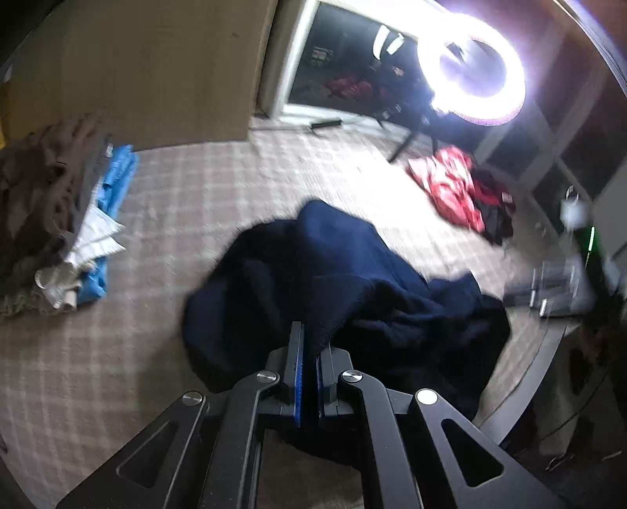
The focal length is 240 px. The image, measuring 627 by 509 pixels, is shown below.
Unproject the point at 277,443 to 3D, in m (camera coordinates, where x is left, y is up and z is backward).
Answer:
(0.025, -0.144, -0.155)

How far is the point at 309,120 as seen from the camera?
0.488 metres

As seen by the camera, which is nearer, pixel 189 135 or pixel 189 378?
pixel 189 378

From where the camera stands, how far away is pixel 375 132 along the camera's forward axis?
56.4 centimetres

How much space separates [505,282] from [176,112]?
71.4 cm

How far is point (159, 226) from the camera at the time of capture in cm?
24.2

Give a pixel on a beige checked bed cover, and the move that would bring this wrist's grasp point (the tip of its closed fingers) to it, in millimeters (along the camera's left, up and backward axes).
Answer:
[196,188], offset (151, 138, -158)

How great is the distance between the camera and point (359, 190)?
1.246 ft

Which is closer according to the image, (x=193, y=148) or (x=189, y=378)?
(x=189, y=378)

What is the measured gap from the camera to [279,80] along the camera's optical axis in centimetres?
38.8

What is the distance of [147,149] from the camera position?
0.323m

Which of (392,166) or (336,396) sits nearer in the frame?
(336,396)

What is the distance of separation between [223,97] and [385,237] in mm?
354

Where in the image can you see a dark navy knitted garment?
[333, 274]

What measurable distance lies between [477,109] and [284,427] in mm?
614

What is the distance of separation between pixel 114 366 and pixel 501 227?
0.715 metres

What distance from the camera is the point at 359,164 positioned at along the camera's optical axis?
0.431m

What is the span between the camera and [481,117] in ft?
1.159

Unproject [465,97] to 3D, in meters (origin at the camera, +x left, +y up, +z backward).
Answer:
(-0.347, 0.371, -0.345)
